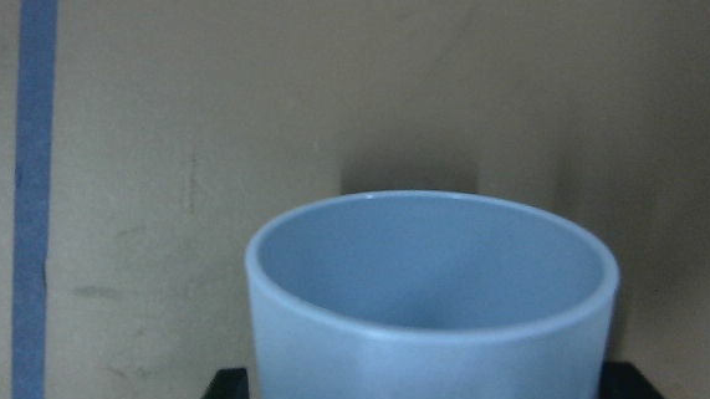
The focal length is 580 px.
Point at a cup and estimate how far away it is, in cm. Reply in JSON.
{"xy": [393, 308], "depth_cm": 16.6}
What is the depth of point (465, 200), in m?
0.162
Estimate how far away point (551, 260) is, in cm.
15.8
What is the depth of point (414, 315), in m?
0.167
